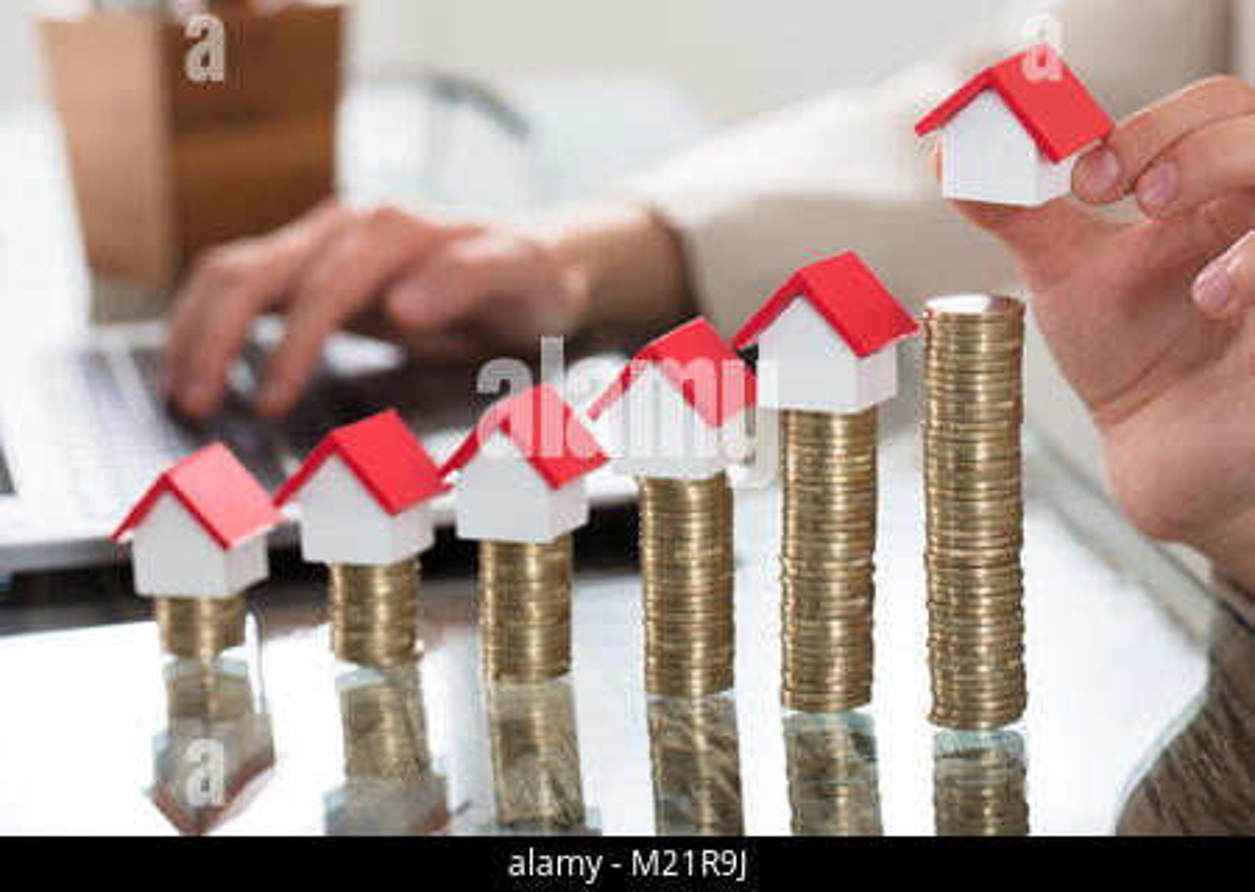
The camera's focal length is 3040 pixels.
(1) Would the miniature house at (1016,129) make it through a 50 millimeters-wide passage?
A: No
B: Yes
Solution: B
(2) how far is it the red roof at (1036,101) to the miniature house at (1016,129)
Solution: 8 millimeters.
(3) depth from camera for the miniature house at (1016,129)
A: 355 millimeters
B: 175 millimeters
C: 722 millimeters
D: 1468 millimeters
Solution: C
